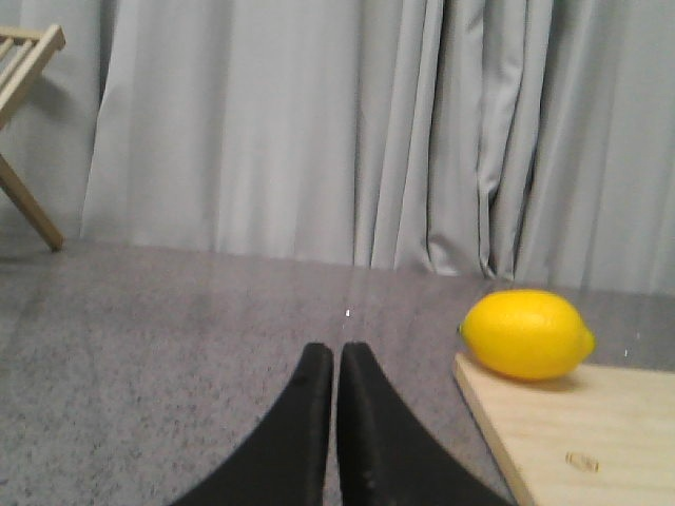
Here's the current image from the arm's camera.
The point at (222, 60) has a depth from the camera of 69.3cm.
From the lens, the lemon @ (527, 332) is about 35.4cm away.
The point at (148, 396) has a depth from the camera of 34.0cm.
